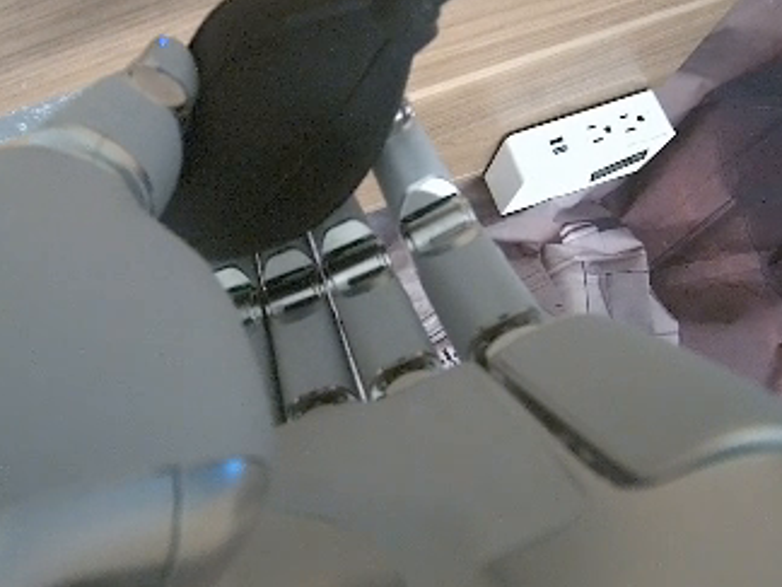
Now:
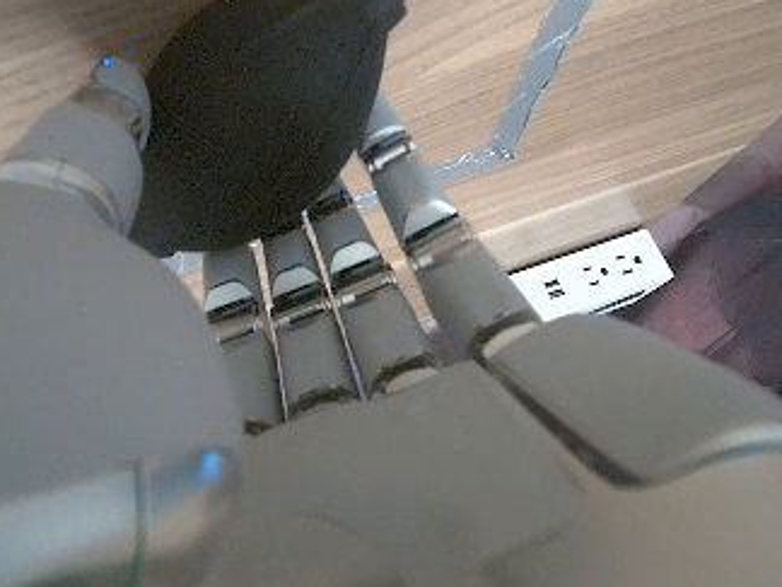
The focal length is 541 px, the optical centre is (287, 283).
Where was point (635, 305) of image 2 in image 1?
[640, 172]
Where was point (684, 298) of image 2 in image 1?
[688, 168]
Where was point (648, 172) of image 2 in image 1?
[649, 9]
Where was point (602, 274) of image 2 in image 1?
[605, 131]
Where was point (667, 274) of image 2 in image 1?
[669, 132]
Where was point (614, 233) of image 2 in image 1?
[620, 93]
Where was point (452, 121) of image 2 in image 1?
out of view
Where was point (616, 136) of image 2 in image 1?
out of view
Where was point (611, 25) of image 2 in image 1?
out of view
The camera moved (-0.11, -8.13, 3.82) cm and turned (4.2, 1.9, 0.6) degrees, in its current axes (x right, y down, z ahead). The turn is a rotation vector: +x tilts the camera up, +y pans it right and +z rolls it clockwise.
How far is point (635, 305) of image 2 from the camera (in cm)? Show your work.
In image 1: (640, 172)
Lens distortion: small, but non-square pixels can throw off triangulation
Depth ≈ 52.2 cm
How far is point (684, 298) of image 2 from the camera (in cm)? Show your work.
In image 1: (688, 168)
Lens distortion: small, but non-square pixels can throw off triangulation
Depth ≈ 51.4 cm
